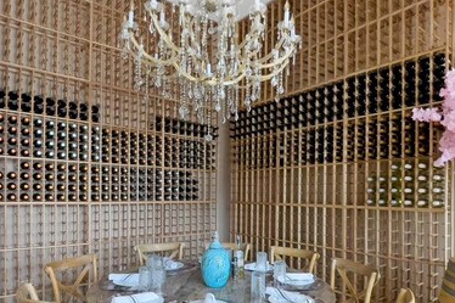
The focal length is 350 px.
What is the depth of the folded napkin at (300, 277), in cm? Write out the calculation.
Opposite edges: (285, 276), (314, 278)
Actual size ≈ 19.9 cm
Size in pixels = √((314 - 285)² + (278 - 276)²) = 29 px
Distance from the camera = focal length · actual size / size in pixels = 350 · 19.9 / 29 = 240.2 cm
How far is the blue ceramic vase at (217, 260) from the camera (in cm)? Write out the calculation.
Opposite edges: (216, 232), (215, 289)
Actual size ≈ 36.2 cm
Size in pixels = √((216 - 215)² + (289 - 232)²) = 57 px
Distance from the camera = focal length · actual size / size in pixels = 350 · 36.2 / 57 = 222.3 cm
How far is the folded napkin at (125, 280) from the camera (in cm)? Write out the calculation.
Opposite edges: (108, 278), (139, 278)
Actual size ≈ 20.4 cm
Size in pixels = 139 - 108 = 31 px
Distance from the camera = focal length · actual size / size in pixels = 350 · 20.4 / 31 = 230.3 cm
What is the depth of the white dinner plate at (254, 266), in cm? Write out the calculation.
Opposite edges: (244, 266), (272, 267)
Actual size ≈ 22.0 cm
Size in pixels = √((272 - 244)² + (267 - 266)²) = 28 px
Distance from the camera = focal length · actual size / size in pixels = 350 · 22.0 / 28 = 275.0 cm
